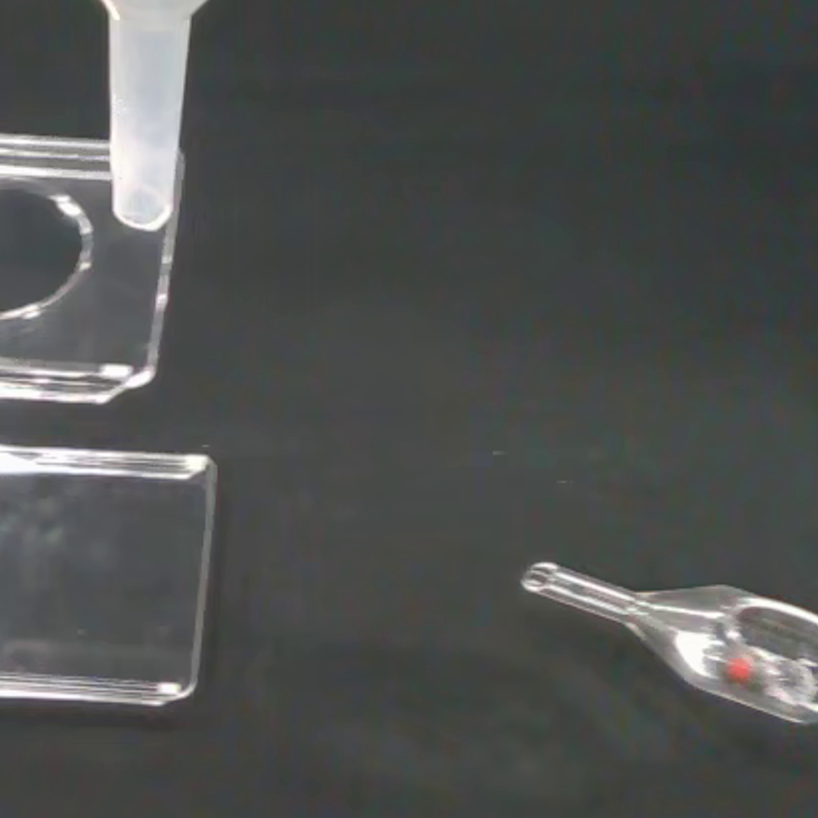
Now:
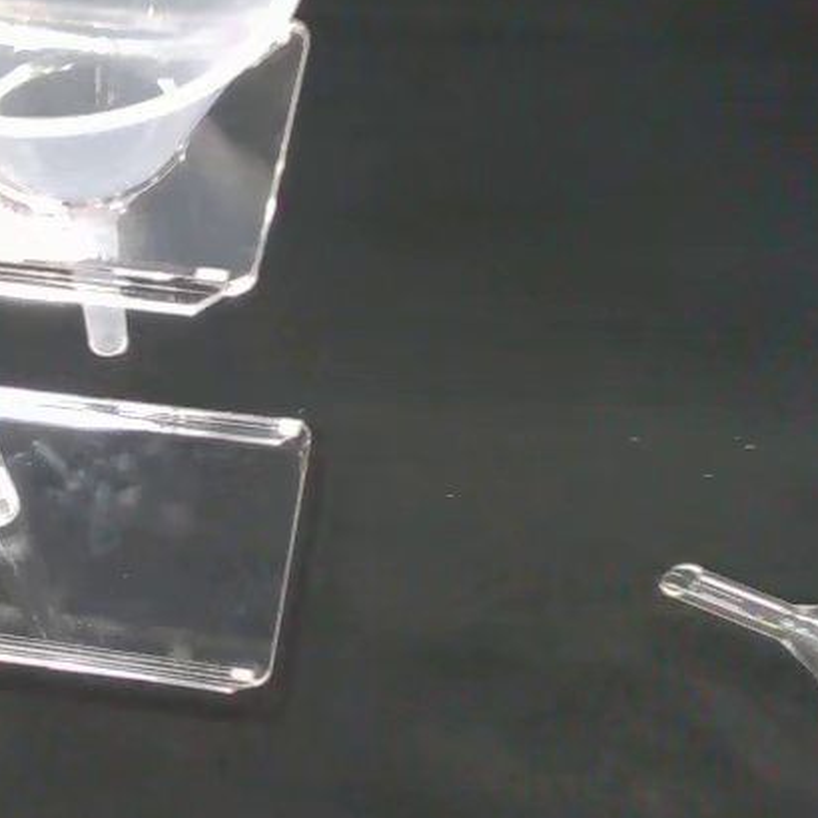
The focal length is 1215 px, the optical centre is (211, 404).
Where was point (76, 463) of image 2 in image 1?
[6, 508]
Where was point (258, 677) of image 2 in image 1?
[183, 689]
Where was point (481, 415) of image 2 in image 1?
[366, 440]
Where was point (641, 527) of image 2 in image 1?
[507, 532]
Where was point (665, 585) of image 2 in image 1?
[527, 582]
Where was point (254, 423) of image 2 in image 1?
[164, 461]
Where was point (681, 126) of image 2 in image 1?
[530, 165]
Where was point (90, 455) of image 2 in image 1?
[18, 500]
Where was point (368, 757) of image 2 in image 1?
[281, 753]
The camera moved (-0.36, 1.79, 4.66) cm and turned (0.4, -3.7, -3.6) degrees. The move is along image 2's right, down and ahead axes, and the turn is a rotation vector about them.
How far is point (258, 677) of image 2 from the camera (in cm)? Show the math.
Same point in image 1: (183, 689)
Lens distortion: small
With the camera's turn undone = (183, 689) rotated by (-0.4, 3.7, 3.6) degrees = (243, 698)
Shift in y = 698 - 677 = 21 px
Pixels from centre = 698 - 404 = 294 px
Depth = (focal length * move down - pixels from centre * move ahead) / shift = (1215 * 1.79 - 294 * 4.66) / 21 = (2174.85 - 1370.04) / 21 = 804.81 / 21 = 38.3 cm
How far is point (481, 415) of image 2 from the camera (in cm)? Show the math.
Same point in image 1: (366, 440)
Lens distortion: small
With the camera's turn undone = (366, 440) rotated by (-0.4, 3.7, 3.6) degrees = (444, 461)
Shift in y = 461 - 415 = 46 px
Pixels from centre = 461 - 404 = 57 px
Depth = (focal length * move down - pixels from centre * move ahead) / shift = (1215 * 1.79 - 57 * 4.66) / 46 = (2174.85 - 265.62) / 46 = 1909.23 / 46 = 41.5 cm
